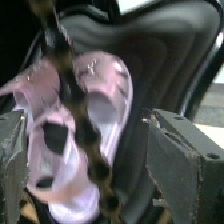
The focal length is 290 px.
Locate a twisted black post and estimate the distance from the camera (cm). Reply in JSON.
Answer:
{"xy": [75, 108], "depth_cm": 15.7}

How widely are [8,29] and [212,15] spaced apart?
1249mm

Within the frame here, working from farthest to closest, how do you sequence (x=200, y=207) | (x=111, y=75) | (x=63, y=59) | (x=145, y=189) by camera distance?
(x=111, y=75) > (x=145, y=189) > (x=63, y=59) > (x=200, y=207)

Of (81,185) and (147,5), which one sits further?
(147,5)

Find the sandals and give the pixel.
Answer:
(68, 136)

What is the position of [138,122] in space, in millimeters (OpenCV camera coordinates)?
(23, 10, 282)

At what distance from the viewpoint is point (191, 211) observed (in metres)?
0.079

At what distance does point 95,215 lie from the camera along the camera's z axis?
239mm

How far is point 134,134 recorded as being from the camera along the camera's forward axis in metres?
0.277

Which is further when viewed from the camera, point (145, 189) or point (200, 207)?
point (145, 189)

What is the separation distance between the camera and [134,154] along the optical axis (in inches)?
10.44

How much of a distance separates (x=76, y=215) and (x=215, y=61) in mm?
184

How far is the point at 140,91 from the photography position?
0.984 feet

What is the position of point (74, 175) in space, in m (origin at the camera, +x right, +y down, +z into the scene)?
(-0.028, 0.047, 0.212)

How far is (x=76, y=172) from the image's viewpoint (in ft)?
0.697

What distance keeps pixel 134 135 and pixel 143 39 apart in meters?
0.123

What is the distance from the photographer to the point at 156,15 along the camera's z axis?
347 mm

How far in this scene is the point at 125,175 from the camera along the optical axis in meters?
0.256

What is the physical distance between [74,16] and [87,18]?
0.091 ft
